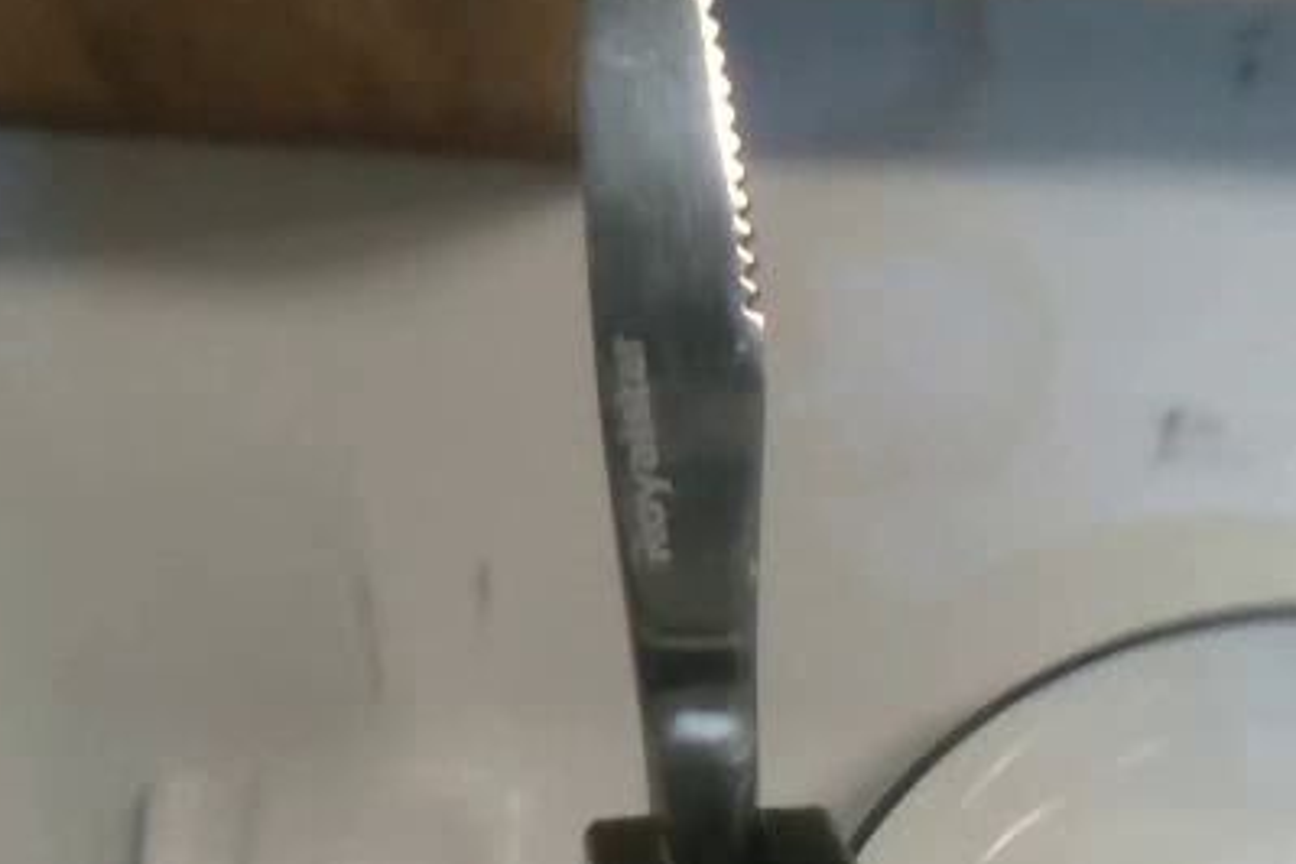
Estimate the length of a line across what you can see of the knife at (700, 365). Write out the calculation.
Actual size ≈ 1.4 cm
Opposite edges: (600, 375), (761, 360)
Apparent size = √((761 - 600)² + (375 - 360)²) = 162 px
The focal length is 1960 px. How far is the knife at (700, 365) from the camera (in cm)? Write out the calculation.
Depth = focal length × actual size / apparent size = 1960 × 1.4 / 162 = 16.9 cm
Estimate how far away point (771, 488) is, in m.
0.37
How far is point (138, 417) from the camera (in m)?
0.39
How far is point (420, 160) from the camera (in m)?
0.39
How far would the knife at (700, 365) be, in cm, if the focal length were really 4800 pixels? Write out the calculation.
Depth = focal length × actual size / apparent size = 4800 × 1.4 / 162 = 41.5 cm
